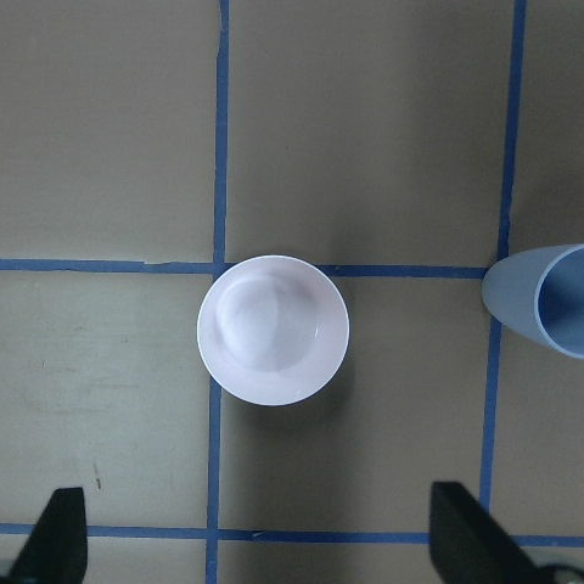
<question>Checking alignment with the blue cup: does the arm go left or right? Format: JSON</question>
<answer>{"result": "right"}</answer>
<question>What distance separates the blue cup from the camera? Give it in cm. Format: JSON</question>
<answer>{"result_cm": 38.4}</answer>
